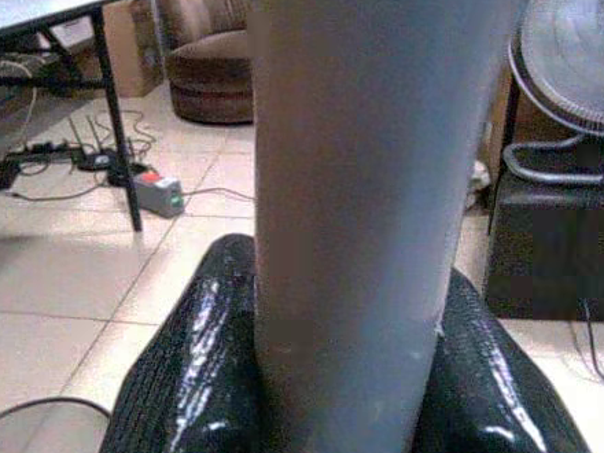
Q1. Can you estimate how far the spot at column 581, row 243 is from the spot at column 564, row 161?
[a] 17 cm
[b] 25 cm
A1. [a]

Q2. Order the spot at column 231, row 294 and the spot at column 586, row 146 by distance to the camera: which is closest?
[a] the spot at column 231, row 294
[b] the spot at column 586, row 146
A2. [a]

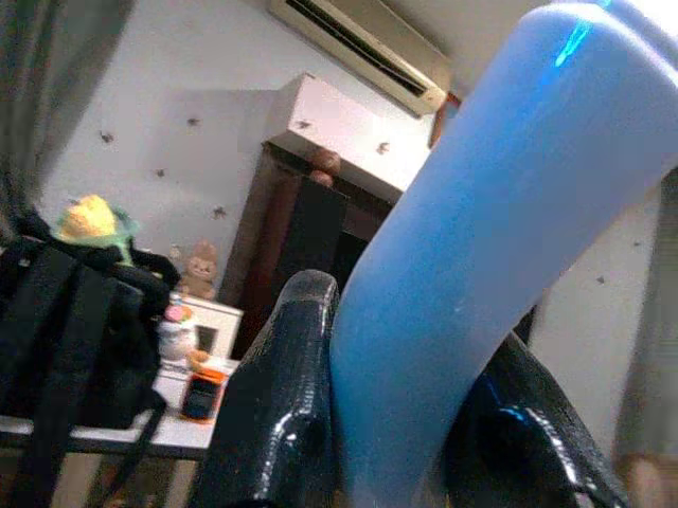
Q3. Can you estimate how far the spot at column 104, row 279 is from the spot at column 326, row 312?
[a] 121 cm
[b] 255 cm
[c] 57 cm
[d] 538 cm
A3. [c]

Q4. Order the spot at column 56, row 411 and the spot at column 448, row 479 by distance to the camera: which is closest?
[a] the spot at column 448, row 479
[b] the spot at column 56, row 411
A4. [a]

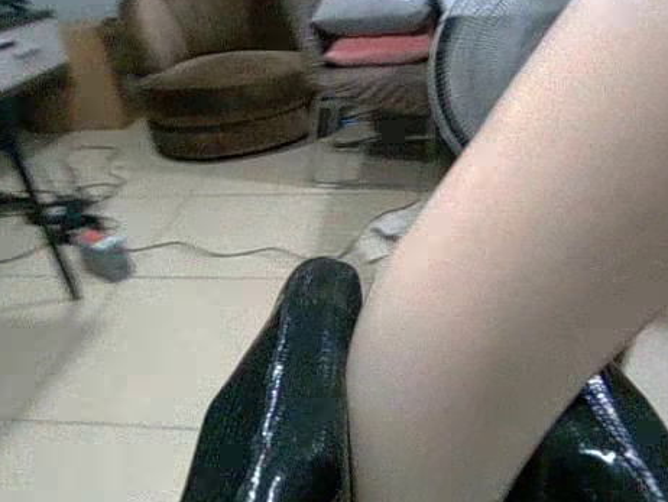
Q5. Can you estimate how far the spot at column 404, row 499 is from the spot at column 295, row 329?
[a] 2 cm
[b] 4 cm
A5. [a]

